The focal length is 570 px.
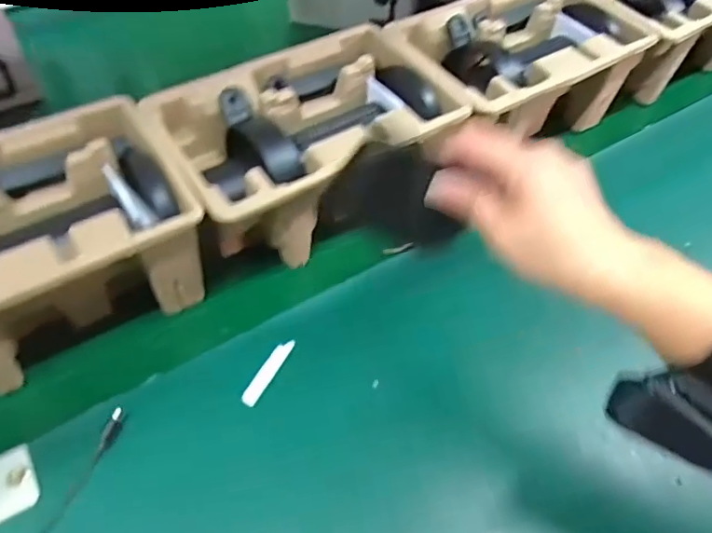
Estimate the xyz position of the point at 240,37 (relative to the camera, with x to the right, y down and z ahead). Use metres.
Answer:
(-0.247, -0.492, 1.218)

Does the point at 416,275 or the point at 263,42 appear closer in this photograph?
the point at 416,275

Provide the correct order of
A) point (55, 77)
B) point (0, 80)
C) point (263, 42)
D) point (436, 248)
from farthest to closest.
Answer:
point (263, 42), point (55, 77), point (0, 80), point (436, 248)

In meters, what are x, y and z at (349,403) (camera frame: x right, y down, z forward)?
(-0.006, 0.110, 0.455)

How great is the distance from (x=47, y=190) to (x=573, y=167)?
363mm

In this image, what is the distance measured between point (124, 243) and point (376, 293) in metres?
0.213

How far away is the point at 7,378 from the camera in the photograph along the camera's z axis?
1.262 ft

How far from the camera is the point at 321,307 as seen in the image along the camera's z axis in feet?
1.539

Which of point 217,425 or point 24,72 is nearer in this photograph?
point 217,425

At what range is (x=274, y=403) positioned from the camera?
1.419ft

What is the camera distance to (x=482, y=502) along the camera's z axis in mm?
434

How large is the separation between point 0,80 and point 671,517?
67.9 centimetres

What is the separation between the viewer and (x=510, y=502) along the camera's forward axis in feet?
1.415

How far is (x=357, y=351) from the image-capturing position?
0.468 m

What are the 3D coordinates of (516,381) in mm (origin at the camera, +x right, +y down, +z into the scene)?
(131, 94, 460)

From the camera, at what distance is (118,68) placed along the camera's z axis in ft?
3.633

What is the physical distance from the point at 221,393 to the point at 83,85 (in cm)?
89.8

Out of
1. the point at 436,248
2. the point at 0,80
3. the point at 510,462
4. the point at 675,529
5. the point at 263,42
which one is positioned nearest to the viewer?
the point at 675,529

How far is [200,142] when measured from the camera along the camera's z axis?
0.458 metres

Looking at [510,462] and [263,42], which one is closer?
[510,462]

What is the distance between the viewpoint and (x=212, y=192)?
0.381 metres

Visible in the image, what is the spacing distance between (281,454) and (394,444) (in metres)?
0.091

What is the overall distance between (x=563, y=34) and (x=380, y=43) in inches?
8.09
